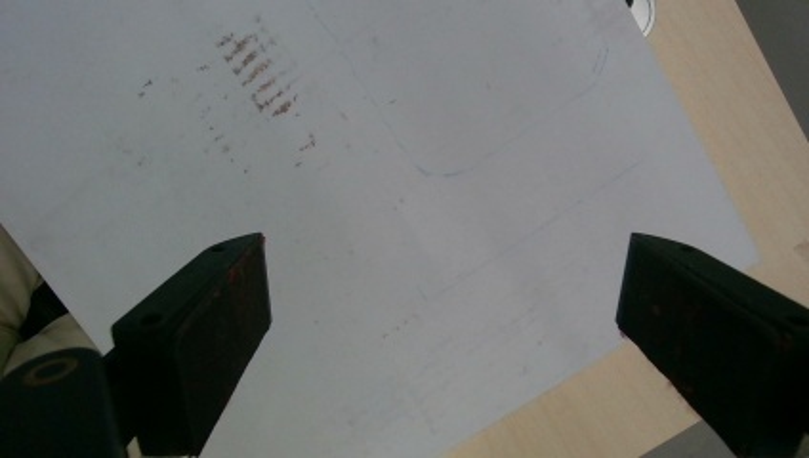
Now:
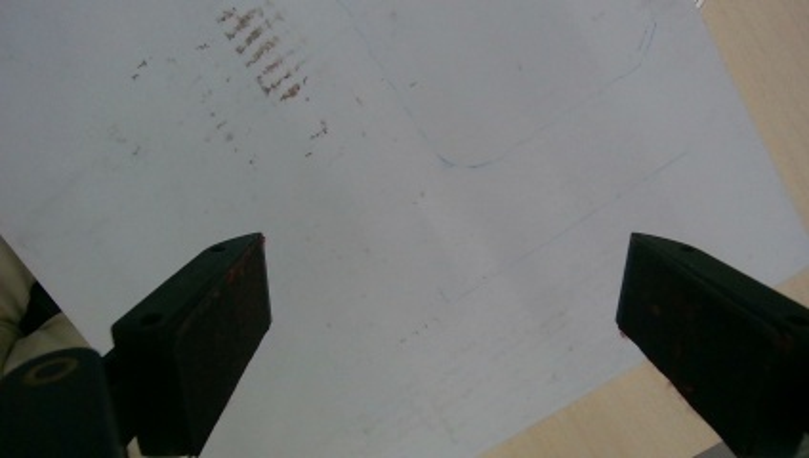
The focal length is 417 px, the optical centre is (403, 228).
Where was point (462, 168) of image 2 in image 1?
[438, 177]
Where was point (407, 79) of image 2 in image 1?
[387, 96]
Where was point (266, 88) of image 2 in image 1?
[260, 105]
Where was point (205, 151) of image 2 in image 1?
[203, 162]
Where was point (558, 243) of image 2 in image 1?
[526, 244]
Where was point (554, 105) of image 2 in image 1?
[520, 120]
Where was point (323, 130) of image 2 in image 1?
[311, 142]
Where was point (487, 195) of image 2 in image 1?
[461, 201]
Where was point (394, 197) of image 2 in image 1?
[376, 203]
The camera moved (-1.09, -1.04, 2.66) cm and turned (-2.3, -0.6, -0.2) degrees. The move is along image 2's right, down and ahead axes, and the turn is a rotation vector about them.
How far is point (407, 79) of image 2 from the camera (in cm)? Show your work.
Same point in image 1: (387, 96)
Lens distortion: small
Corrected for the turn = (387, 96) rotated by (2.3, 0.6, 0.2) degrees = (392, 77)
Disparity in x = 392 − 407 = -15 px
Pixels from centre = 392 − 403 = -11 px
Depth = (focal length × move right − pixels from centre × move ahead) / disparity = (417 × (-1.09) − (-11) × 2.66) / (-15) = (-454.53 − (-29.26)) / (-15) = -425.27 / (-15) = 28.4 cm
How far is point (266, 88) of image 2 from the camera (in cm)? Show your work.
Same point in image 1: (260, 105)
Lens distortion: small
Corrected for the turn = (260, 105) rotated by (2.3, 0.6, 0.2) degrees = (264, 87)
Disparity in x = 264 − 266 = -2 px, too small to triangulate
Depth by eye ≈ 28.1 cm
